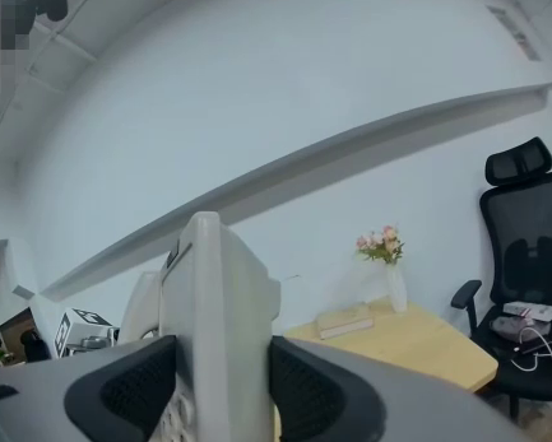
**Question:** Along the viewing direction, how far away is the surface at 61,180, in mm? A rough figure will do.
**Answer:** 948 millimetres from the camera.

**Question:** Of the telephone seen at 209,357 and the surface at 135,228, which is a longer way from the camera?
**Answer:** The surface at 135,228 is deeper.

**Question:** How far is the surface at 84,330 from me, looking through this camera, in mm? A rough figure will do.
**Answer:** Somewhere near 142 millimetres.

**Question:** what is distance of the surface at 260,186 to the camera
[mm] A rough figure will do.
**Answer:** I'd say 979 millimetres.

